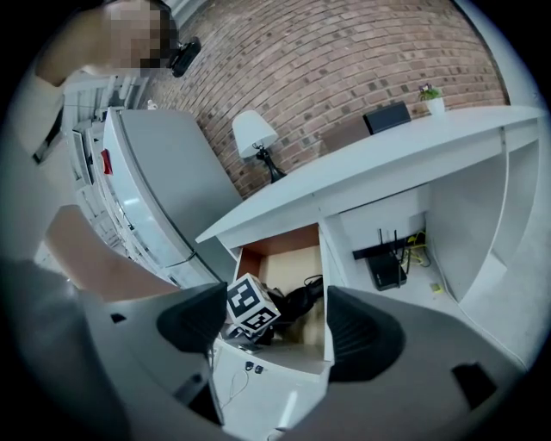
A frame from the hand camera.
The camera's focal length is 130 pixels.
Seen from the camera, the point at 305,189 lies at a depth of 17.9 cm.
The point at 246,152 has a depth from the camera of 58.1 cm.
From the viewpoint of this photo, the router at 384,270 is 57.3 cm away.
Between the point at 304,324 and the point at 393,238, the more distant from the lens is the point at 393,238.
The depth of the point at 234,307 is 20.4 cm.
